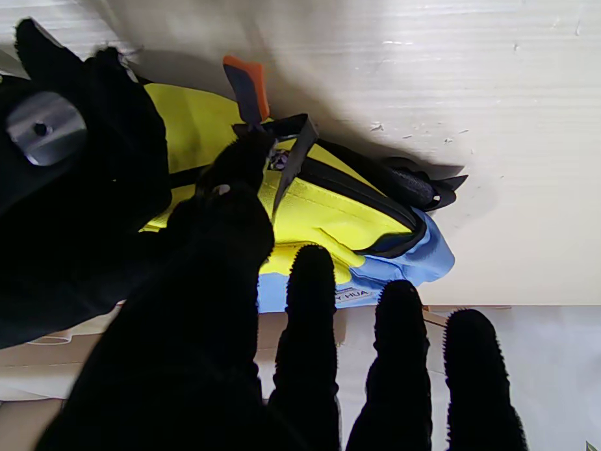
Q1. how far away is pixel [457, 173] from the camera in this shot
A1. 27.3 cm

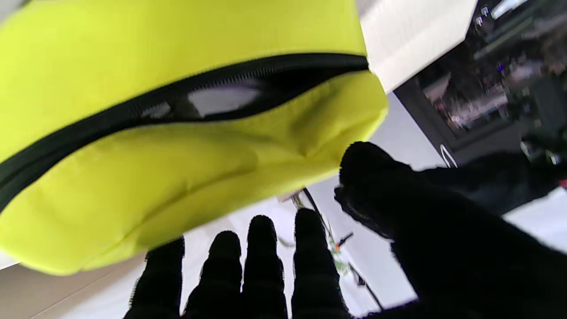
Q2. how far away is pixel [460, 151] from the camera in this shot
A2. 89.8 cm

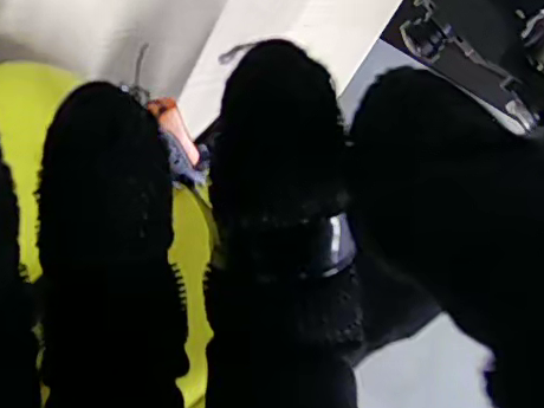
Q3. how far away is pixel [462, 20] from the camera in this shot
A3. 23.8 cm

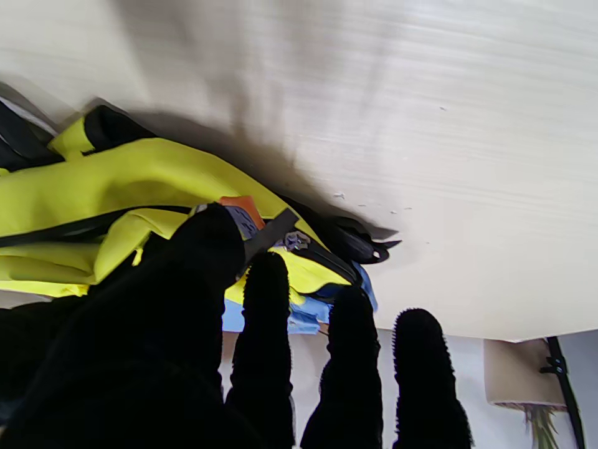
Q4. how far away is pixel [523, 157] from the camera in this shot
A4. 21.1 cm

